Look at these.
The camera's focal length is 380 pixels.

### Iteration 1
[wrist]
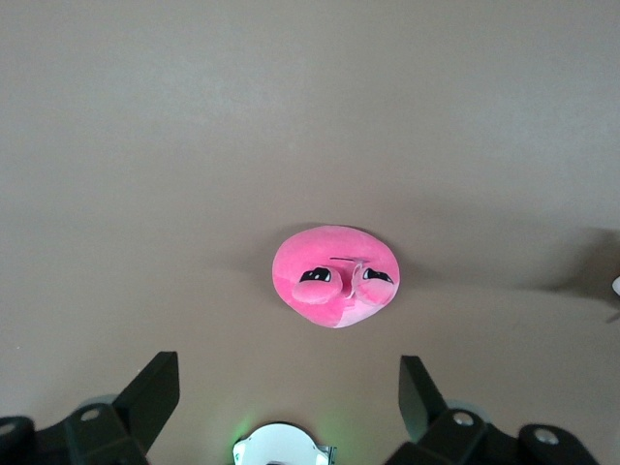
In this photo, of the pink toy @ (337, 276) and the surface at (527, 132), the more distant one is the surface at (527, 132).
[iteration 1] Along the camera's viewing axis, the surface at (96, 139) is 23.8 inches out.

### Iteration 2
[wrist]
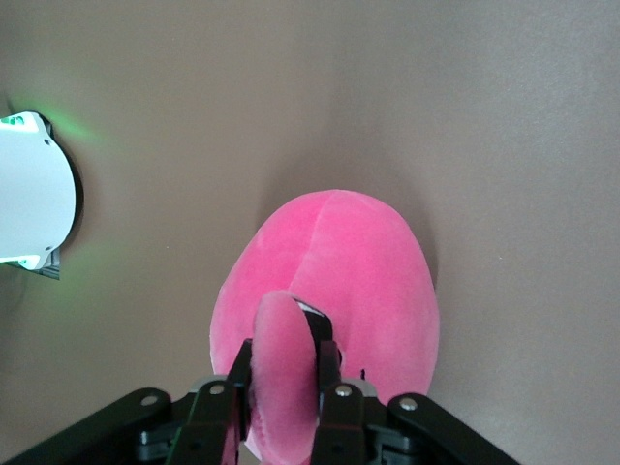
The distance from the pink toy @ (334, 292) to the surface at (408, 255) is 2.5 inches.
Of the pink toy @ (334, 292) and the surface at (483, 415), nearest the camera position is the pink toy @ (334, 292).
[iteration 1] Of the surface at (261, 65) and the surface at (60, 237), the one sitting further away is the surface at (60, 237).

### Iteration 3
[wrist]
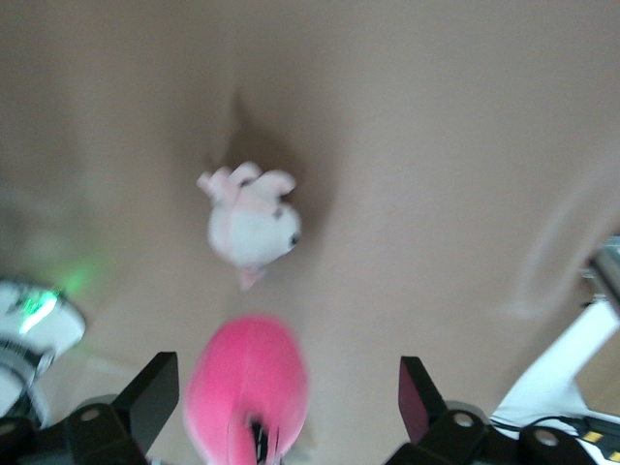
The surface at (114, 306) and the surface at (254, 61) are 25.3 inches apart.
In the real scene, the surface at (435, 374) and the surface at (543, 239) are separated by 14.0 inches, point to point.
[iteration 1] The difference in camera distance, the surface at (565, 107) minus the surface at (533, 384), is -4.3 inches.
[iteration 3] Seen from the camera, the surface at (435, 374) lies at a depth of 29.9 inches.
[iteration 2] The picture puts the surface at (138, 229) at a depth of 15.5 inches.
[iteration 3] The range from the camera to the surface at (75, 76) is 21.4 inches.
